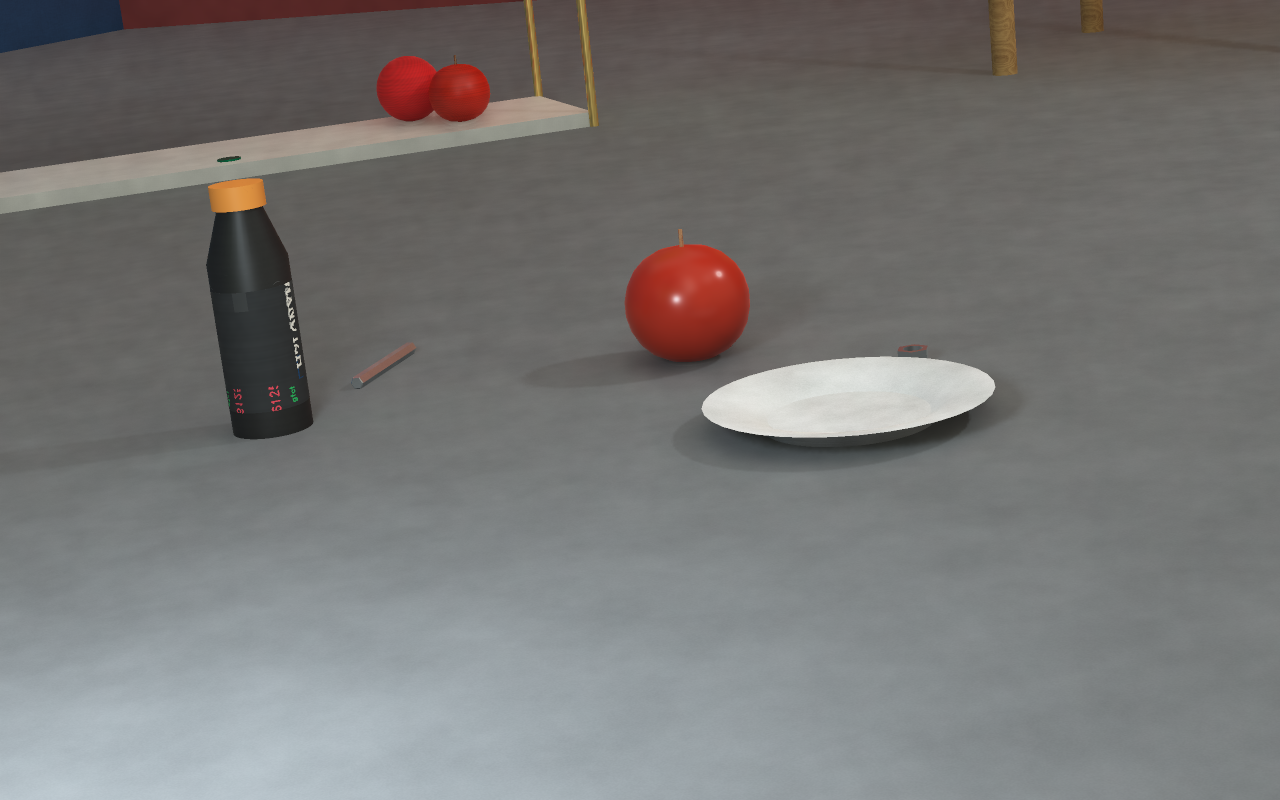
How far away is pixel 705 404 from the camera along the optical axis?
107.7 cm

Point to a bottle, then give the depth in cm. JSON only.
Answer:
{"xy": [255, 315], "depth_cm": 114.0}

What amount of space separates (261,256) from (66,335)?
1.345ft

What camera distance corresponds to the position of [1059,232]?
147.5cm

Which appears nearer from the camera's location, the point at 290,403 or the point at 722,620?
the point at 722,620

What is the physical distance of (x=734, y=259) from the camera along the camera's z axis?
1503 mm

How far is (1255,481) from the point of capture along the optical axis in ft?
2.994

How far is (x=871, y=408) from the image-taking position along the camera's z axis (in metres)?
1.074

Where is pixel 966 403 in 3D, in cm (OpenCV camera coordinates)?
(16.2, 0.2, 103.3)

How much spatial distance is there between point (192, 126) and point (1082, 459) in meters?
1.948

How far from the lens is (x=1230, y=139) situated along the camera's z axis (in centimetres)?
177.6

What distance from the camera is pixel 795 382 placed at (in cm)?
111.5

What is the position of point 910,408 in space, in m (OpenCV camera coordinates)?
(0.138, 0.004, 1.066)

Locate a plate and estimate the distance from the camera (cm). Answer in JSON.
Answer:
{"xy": [848, 400], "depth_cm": 109.3}

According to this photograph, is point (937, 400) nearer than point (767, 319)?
Yes

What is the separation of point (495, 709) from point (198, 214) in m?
1.305

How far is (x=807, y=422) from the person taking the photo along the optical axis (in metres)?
1.061

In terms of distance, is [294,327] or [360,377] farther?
[360,377]

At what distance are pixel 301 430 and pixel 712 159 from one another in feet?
2.889
